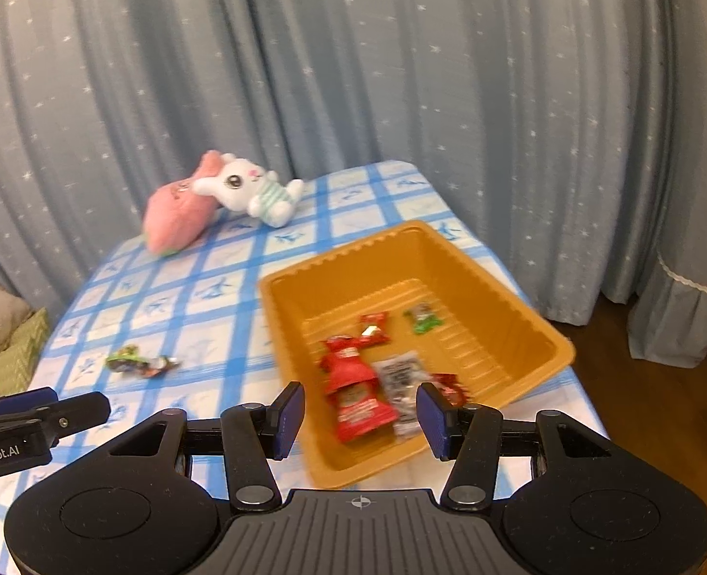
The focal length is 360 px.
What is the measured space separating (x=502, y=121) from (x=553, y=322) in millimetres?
808

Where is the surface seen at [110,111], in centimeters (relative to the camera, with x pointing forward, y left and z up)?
(70.1, 62.8, 46.2)

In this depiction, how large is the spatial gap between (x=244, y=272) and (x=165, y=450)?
1.696 ft

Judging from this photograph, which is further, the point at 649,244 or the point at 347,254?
the point at 649,244

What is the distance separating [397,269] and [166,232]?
1.458 ft

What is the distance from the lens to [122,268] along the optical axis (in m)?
0.713

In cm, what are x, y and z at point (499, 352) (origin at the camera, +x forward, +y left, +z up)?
(32.1, -13.9, -6.1)

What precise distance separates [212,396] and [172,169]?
71.5cm

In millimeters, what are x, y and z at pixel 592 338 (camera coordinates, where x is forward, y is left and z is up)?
(1172, -921, -186)

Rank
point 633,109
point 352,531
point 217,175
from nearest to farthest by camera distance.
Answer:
point 352,531, point 217,175, point 633,109

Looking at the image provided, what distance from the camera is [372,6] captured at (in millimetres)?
656

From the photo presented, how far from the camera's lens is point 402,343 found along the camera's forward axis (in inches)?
14.90

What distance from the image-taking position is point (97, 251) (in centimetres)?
92.0

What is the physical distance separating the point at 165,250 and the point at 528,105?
984 mm

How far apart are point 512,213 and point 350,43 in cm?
71.9

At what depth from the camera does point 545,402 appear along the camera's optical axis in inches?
10.87

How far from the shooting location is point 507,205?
1.051 m

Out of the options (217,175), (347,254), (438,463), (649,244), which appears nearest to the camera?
(438,463)

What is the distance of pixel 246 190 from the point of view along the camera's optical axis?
1.987ft

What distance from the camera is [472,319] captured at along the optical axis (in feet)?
1.172

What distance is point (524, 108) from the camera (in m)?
0.858

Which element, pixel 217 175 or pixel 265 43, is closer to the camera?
pixel 217 175

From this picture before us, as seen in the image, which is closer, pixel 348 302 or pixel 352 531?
pixel 352 531
